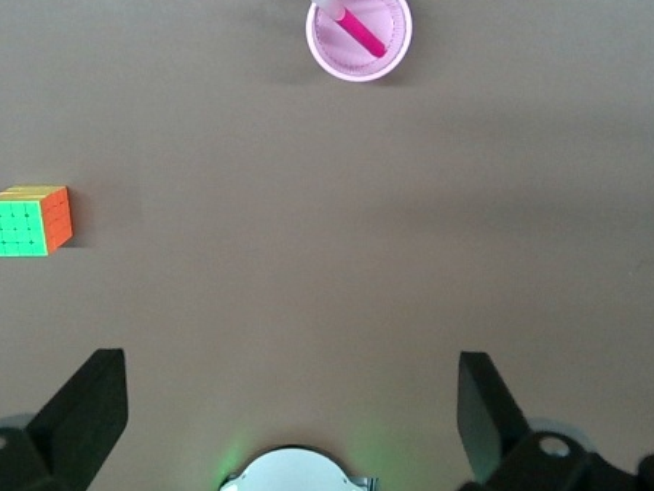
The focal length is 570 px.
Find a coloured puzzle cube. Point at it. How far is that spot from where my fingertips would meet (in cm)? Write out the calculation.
Where the fingertips would meet: pixel (291, 385), depth ≈ 16.4 cm
Coloured puzzle cube: pixel (26, 217), depth ≈ 56.4 cm
Forward = object depth - fingertip depth = 56.4 - 16.4 = 40.0 cm
Right of the fingertips ≈ -29.1 cm
Down from the fingertips ≈ -1.7 cm
Straight-line distance = √(forward² + right² + down²) = √(40.0² + (-29.1)² + (-1.7)²) = 49.5 cm
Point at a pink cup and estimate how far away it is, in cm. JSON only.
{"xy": [386, 24], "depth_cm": 56.5}
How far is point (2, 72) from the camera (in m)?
0.588
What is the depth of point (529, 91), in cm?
58.5
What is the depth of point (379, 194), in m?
0.614
